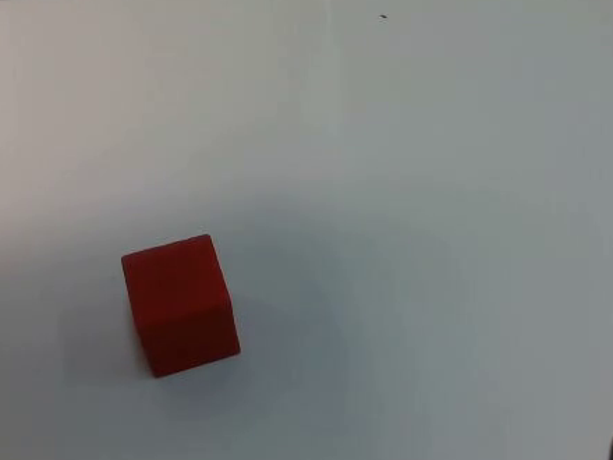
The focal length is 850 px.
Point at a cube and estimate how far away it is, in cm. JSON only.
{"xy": [180, 305], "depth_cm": 43.1}
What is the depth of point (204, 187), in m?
0.56
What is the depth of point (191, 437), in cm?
43.9
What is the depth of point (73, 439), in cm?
44.1
